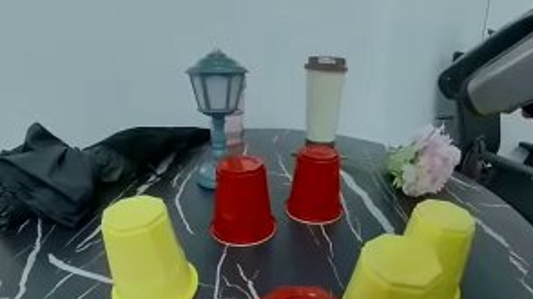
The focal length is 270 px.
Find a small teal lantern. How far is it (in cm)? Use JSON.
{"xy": [214, 78], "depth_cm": 32.7}
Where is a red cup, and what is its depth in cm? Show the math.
Position in the image: (243, 220)
Edges: (214, 201), (269, 201)
Size in the image = 269 - 214 = 55 px
Real size ≈ 5.5 cm
Distance from the camera = focal length · real size / size in the image = 270 · 5.5 / 55 = 27.0 cm
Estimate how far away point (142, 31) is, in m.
0.511
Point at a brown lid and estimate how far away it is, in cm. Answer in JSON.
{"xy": [332, 66], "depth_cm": 50.8}
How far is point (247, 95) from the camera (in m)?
0.742
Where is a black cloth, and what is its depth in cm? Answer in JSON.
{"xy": [49, 182], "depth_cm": 25.8}
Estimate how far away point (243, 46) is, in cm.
67.7
